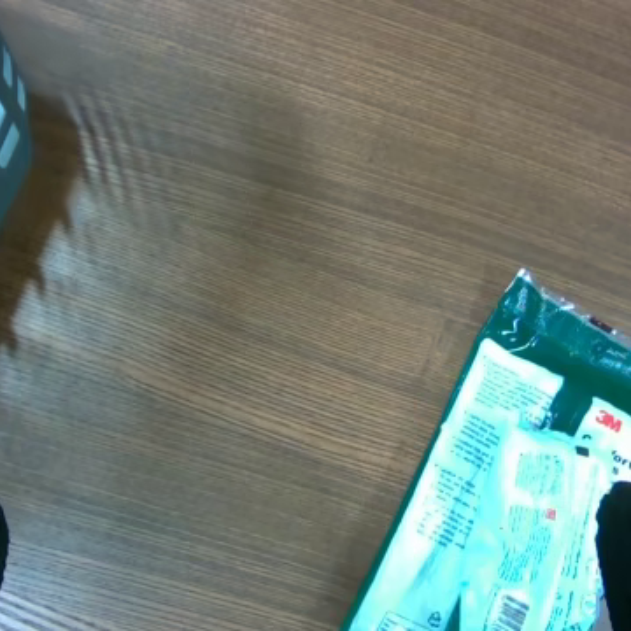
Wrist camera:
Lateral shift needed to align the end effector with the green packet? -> right by 147 millimeters
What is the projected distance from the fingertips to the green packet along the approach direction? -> 204 millimeters
